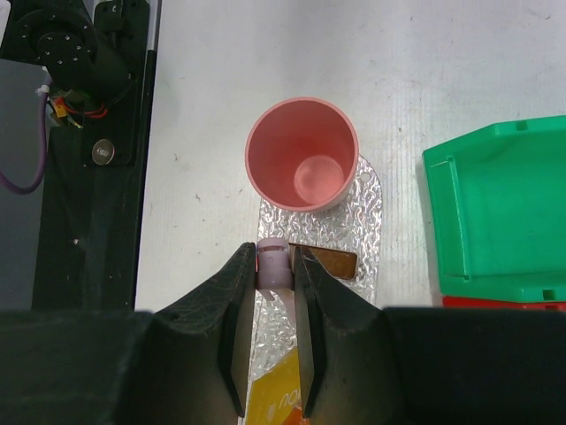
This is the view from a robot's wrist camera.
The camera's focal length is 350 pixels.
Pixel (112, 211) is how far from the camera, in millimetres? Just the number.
394
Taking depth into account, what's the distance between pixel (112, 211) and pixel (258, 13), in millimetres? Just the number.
273
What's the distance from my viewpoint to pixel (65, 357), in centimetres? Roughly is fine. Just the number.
3
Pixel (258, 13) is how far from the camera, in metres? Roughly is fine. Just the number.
0.38
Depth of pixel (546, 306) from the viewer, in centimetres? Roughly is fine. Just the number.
22
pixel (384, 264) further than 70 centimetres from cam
no
